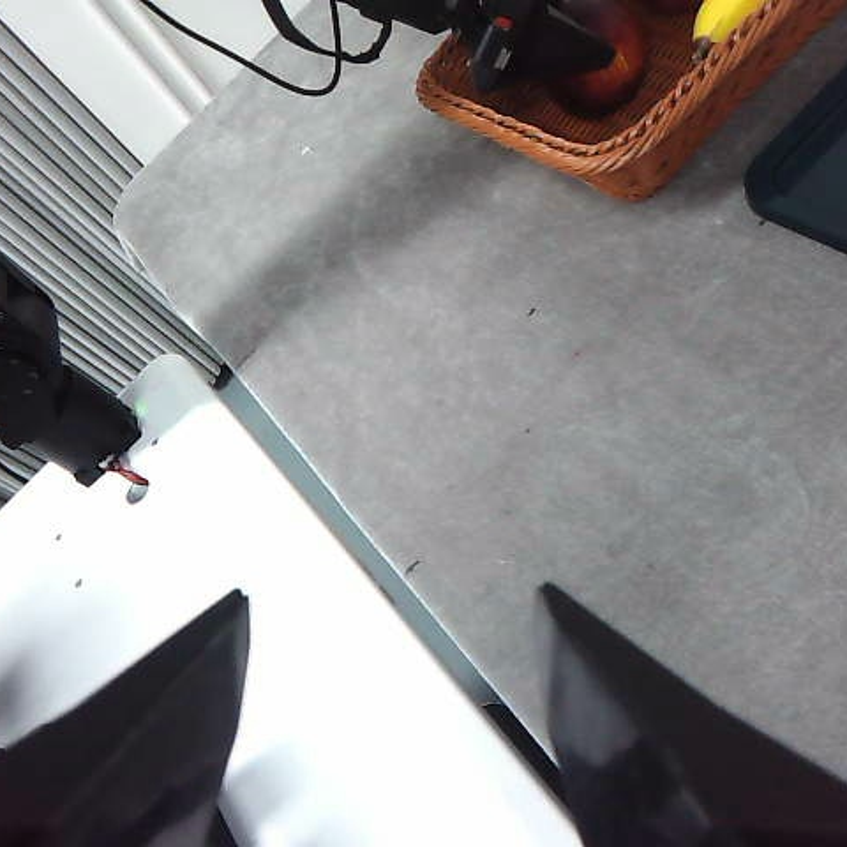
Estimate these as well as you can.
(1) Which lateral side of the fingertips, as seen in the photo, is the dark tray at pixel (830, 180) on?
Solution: right
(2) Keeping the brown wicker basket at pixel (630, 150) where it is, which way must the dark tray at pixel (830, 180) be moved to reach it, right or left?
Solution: left
